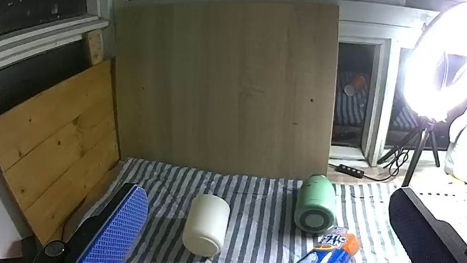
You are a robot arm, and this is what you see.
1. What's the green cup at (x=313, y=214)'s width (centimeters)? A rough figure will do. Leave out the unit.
7
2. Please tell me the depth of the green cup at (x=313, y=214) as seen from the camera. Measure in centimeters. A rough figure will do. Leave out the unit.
50
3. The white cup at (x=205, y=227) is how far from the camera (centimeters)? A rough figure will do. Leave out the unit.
45
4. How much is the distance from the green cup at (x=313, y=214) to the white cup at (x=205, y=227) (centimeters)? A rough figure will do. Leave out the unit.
19
